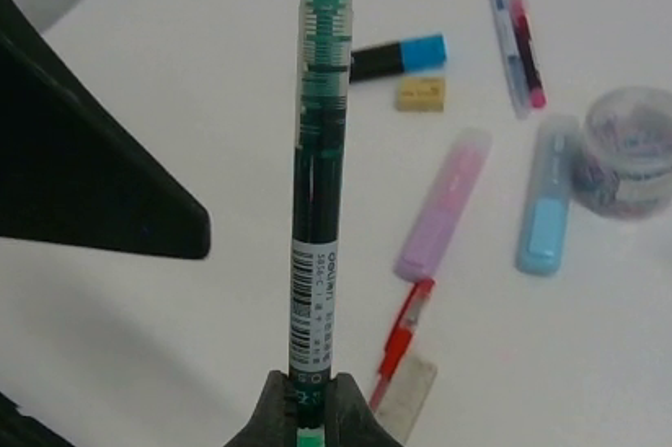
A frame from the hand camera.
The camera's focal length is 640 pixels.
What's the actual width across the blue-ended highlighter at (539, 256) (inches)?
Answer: 0.9 in
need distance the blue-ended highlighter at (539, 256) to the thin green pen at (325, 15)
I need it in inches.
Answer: 11.5 in
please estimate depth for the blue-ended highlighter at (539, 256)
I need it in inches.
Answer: 14.7 in
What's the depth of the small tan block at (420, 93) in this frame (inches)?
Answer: 17.7 in
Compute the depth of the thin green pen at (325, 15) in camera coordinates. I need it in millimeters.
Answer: 111 mm
